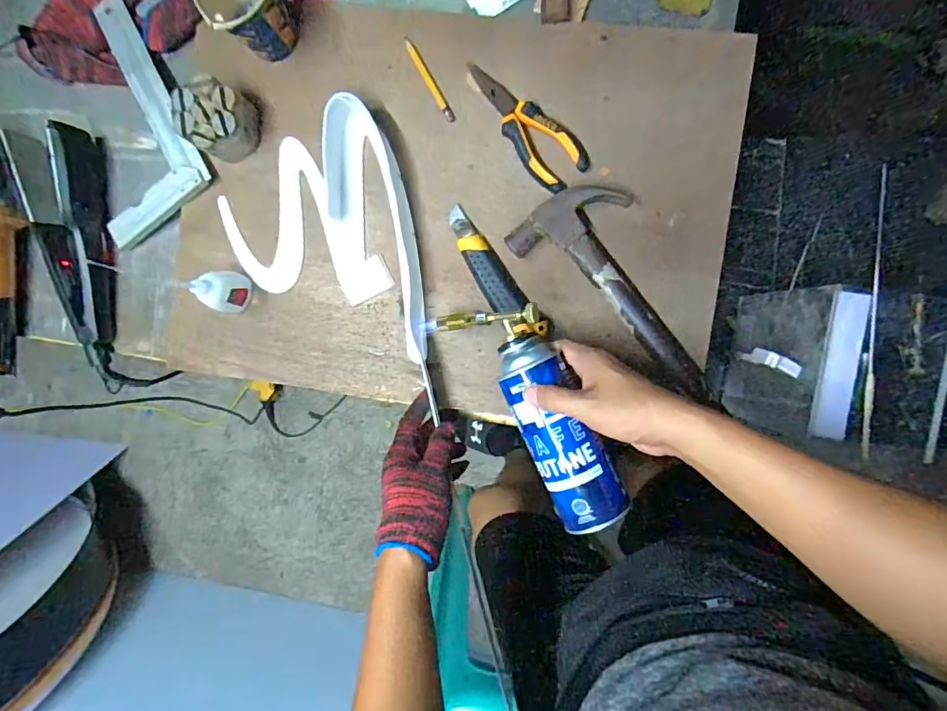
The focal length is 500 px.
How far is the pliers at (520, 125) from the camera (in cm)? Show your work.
Opposite edges: (467, 64), (566, 188)
Real span across the line of sight: about 16.3 cm
Span in pixels = sqrt((566 - 467)^2 + (188 - 64)^2) = 159 px
Distance = focal length * real span / span in pixels = 500 * 16.3 / 159 = 51.3 cm
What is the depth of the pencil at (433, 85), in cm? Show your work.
Opposite edges: (405, 37), (453, 122)
Real span across the line of sight: about 10.3 cm
Span in pixels = sqrt((453 - 405)^2 + (122 - 37)^2) = 98 px
Distance = focal length * real span / span in pixels = 500 * 10.3 / 98 = 52.6 cm
